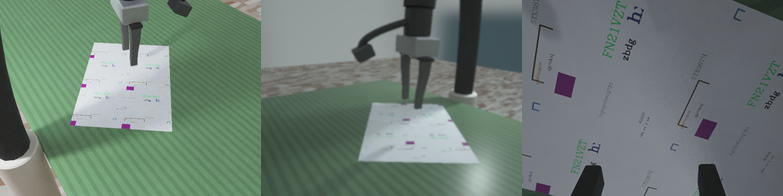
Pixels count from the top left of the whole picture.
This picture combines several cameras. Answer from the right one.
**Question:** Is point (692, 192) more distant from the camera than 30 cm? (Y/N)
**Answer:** N

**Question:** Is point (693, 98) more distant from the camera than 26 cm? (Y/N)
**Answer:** N

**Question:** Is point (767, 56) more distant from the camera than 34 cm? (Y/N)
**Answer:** N

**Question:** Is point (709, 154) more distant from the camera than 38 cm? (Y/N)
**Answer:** N

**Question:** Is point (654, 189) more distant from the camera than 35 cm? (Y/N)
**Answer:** N

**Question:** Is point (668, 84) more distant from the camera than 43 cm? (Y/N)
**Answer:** N

